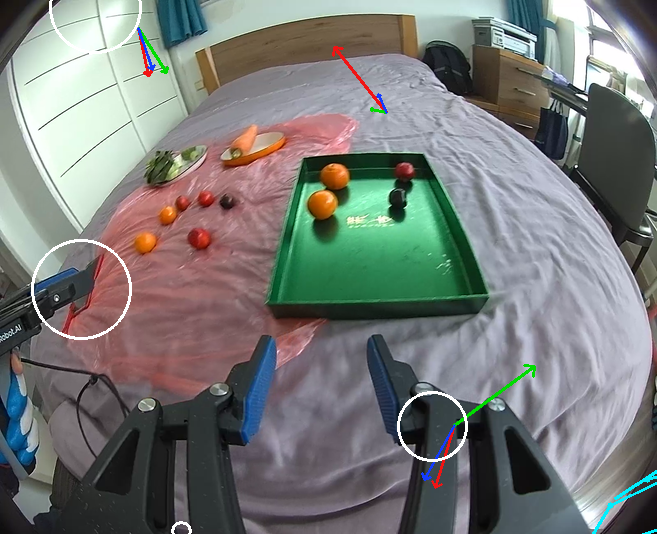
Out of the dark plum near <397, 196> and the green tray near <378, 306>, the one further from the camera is the dark plum.
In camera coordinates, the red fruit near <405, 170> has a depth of 36.3 cm.
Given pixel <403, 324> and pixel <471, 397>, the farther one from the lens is pixel <403, 324>.
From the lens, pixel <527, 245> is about 25.5 cm away.
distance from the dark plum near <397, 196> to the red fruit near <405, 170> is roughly 7.3 cm
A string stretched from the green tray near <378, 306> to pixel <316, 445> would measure 13.8 cm.
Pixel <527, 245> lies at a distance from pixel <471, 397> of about 22.5 cm.
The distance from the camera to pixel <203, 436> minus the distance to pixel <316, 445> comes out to -12.5 cm.
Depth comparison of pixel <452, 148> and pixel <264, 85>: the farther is pixel <264, 85>.
